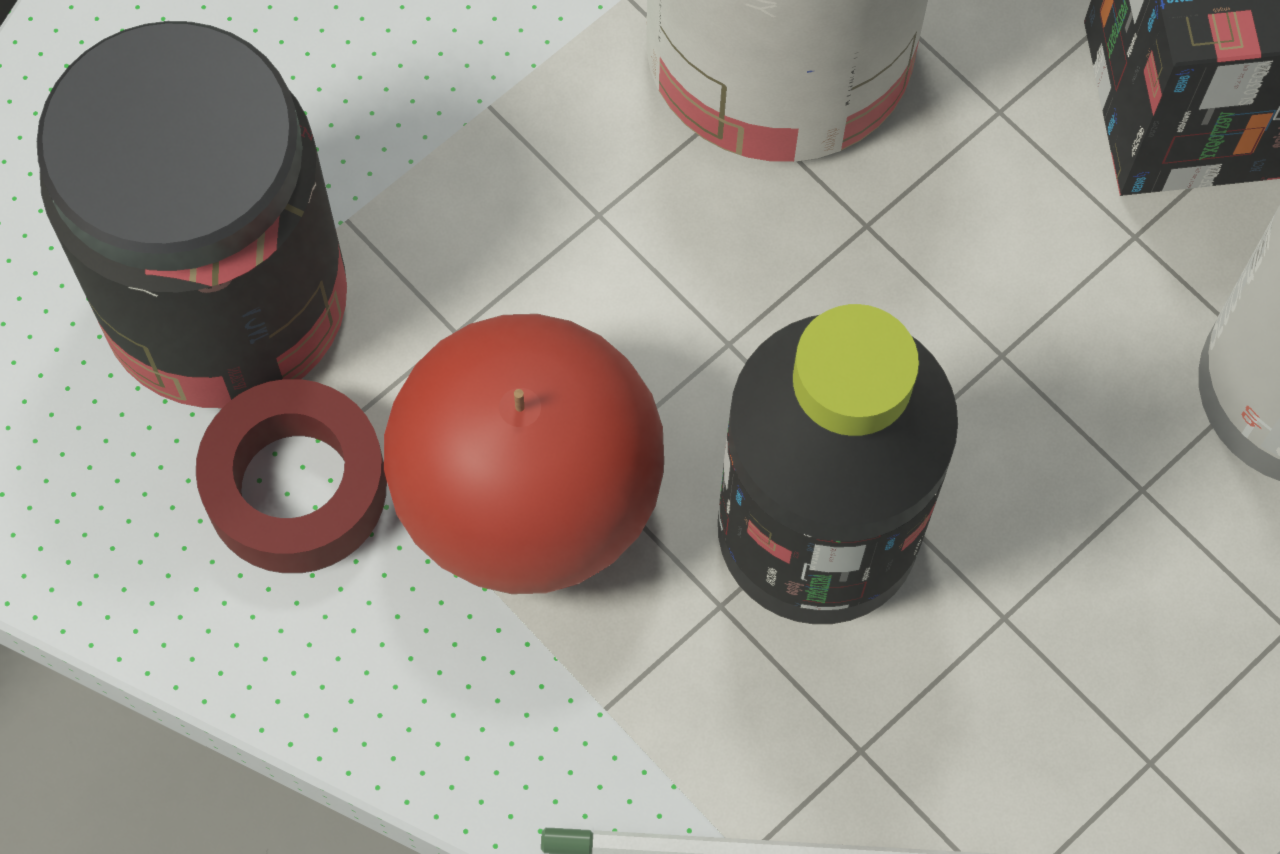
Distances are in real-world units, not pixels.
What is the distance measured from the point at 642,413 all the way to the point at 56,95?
0.177 meters

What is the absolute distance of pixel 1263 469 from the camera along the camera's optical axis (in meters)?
0.759

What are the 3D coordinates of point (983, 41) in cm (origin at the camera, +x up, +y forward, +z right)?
(12.1, 81.2, 10.8)

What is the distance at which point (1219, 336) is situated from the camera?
2.445ft

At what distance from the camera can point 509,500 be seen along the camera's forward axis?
0.687m

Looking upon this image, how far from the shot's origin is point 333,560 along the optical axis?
746 mm

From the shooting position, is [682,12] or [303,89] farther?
[303,89]

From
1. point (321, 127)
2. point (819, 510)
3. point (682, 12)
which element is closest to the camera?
point (819, 510)

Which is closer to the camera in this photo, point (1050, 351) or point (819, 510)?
point (819, 510)

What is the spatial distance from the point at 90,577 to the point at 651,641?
0.164 metres

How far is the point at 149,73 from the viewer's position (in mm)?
681

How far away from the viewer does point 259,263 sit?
68.4 centimetres

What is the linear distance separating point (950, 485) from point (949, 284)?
0.212ft

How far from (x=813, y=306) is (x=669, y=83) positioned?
0.264 ft

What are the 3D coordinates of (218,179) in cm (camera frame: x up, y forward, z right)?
(6.4, 67.0, -10.9)

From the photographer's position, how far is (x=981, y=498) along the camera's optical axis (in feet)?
2.488

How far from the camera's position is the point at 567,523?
69.1 cm
